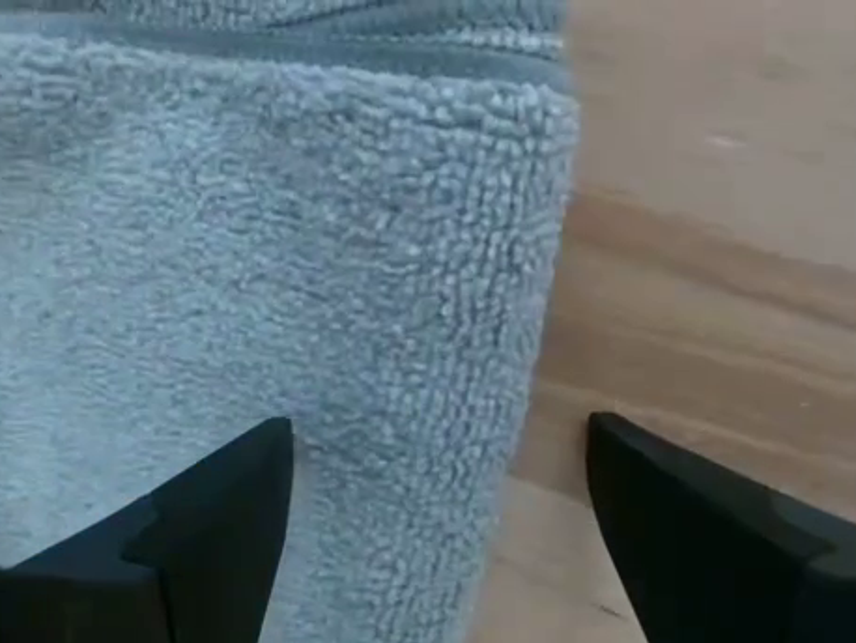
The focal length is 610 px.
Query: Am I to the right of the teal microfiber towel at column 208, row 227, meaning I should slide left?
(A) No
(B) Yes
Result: B
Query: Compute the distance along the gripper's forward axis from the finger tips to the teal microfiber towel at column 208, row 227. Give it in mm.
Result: 21 mm
